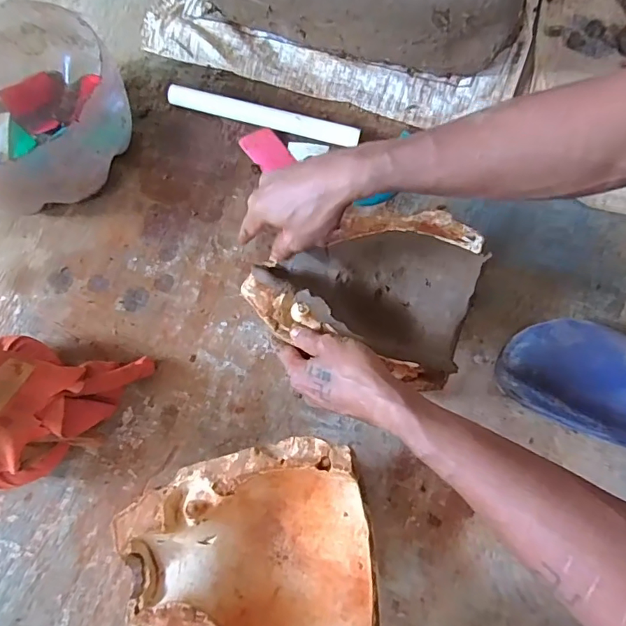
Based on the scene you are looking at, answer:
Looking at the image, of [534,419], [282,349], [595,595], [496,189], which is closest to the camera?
[595,595]

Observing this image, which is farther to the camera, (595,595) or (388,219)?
(388,219)

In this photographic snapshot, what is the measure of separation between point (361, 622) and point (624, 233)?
51.8 centimetres

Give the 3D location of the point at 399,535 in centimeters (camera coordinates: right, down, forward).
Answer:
(8.6, 22.4, 49.5)

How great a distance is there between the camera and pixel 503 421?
53.1 cm

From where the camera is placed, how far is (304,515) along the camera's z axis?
0.48 metres

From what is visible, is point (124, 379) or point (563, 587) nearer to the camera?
point (563, 587)

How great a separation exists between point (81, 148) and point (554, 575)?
0.56 metres

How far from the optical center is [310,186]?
40.8cm

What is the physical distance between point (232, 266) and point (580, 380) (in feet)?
1.27

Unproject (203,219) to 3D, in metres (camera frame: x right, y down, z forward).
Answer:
(-0.139, -0.118, 0.594)

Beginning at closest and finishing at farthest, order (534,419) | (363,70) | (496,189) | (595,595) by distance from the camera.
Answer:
1. (595,595)
2. (496,189)
3. (534,419)
4. (363,70)

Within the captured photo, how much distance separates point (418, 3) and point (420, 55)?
86 mm

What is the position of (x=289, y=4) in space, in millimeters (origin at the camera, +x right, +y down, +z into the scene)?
(-31, -392, 596)

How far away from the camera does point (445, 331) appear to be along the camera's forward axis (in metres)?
0.51

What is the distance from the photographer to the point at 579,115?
337mm

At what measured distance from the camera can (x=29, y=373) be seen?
0.43 m

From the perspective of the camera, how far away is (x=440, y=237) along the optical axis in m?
0.50

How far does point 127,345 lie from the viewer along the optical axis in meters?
0.54

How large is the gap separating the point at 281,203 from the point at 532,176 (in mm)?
200

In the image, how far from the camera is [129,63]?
668 millimetres

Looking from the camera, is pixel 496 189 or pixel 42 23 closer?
pixel 496 189

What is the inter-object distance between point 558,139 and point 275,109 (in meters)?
0.37
